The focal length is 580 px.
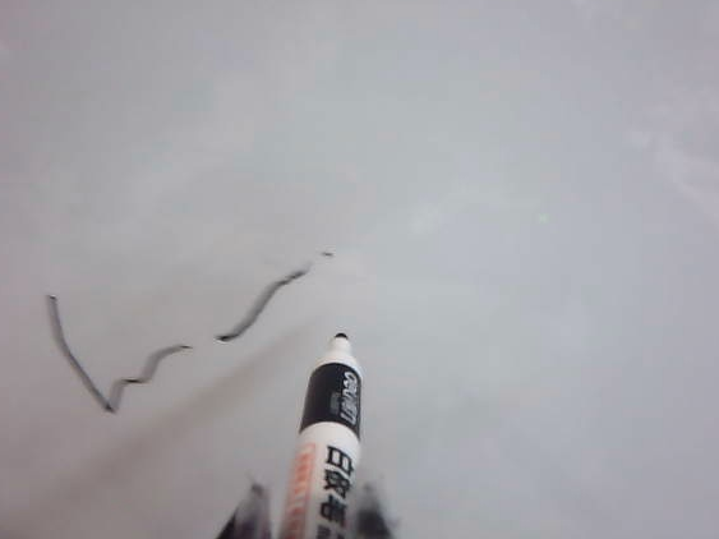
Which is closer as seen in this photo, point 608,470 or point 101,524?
point 608,470

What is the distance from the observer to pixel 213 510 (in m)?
0.293

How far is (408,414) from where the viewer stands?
9.53 inches

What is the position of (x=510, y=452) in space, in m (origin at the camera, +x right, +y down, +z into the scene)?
(0.061, 0.075, 0.236)

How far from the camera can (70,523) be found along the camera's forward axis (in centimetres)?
32.8

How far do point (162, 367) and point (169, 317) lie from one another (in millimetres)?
25

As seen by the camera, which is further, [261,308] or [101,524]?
[101,524]

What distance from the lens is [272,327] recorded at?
0.249 m

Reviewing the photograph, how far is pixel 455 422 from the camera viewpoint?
23.7cm

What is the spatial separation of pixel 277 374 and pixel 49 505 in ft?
0.585

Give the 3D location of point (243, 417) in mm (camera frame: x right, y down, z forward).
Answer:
(-53, 67, 265)

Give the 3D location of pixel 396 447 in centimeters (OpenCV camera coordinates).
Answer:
(1.6, 7.7, 25.0)

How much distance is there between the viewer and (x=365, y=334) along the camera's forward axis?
0.239 metres

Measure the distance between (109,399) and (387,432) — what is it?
0.452ft

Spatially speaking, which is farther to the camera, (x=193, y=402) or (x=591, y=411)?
(x=193, y=402)

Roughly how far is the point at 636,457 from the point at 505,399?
0.054 meters

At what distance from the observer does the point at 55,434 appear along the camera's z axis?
303mm

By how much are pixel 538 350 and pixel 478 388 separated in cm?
2.8

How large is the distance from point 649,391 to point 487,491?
7.8 cm

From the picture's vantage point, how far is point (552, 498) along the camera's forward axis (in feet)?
0.787

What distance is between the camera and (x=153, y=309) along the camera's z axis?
0.263 meters
